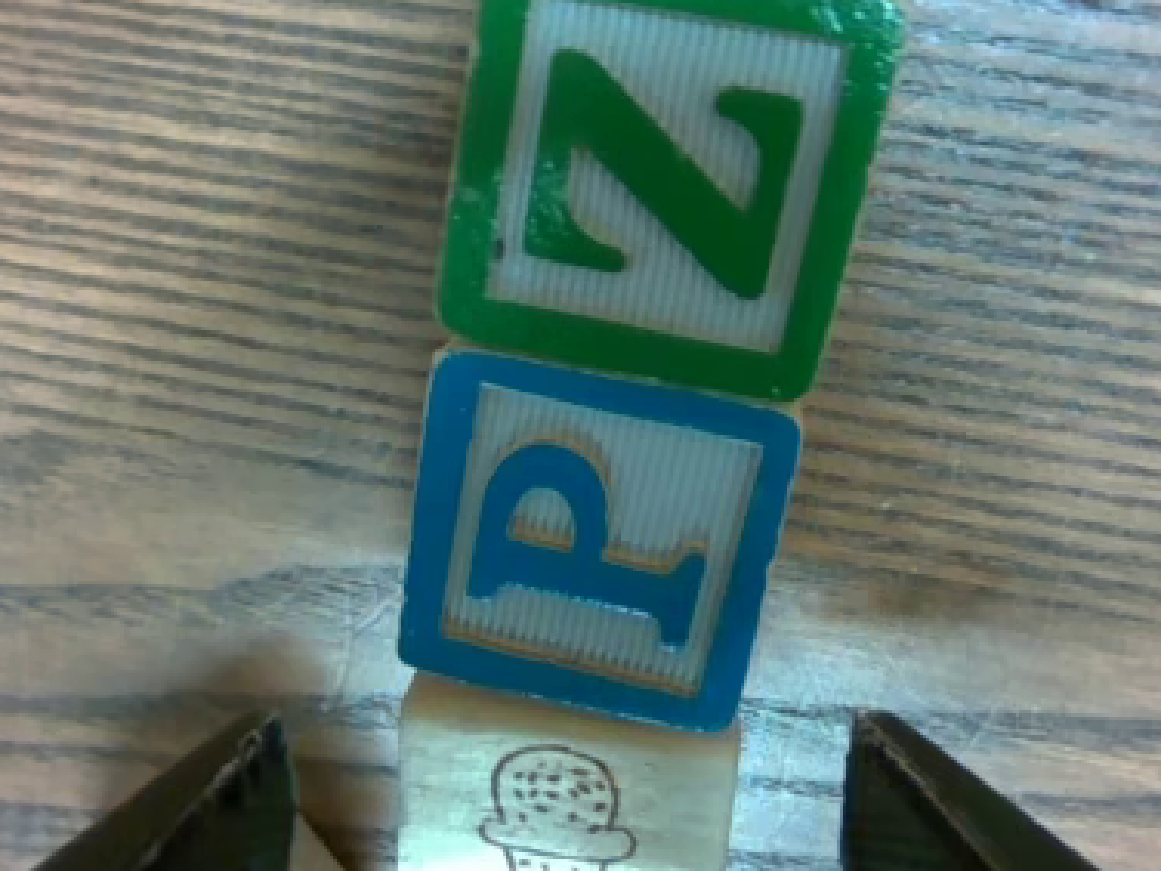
Compared to the blue-lettered block near [603, 495], which way vertically is the whitish block near [560, 804] in the image, down or up? -> down
Quick check: is the blue-lettered block near [603, 495] less than 10 millimeters wide? Write 1 for yes and 0 for no. -> 0
